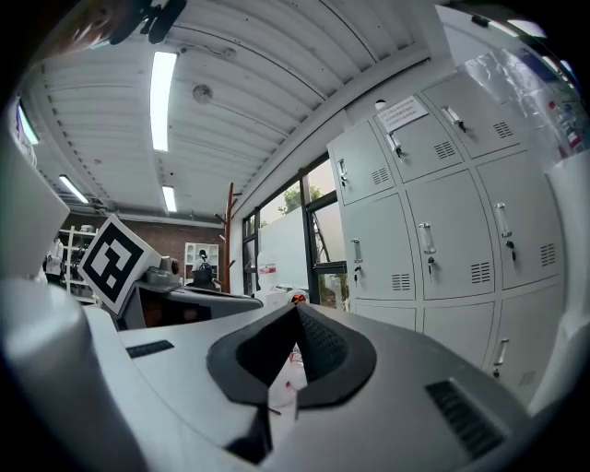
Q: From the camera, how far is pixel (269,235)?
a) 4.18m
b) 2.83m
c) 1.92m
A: b
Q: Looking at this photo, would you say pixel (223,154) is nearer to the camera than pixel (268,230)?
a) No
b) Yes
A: b
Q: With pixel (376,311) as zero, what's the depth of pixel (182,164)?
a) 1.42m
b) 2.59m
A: a
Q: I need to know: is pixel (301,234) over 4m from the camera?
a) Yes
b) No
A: b
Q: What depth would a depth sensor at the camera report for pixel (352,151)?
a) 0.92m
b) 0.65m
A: b
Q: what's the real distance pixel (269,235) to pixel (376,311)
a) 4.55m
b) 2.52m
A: b
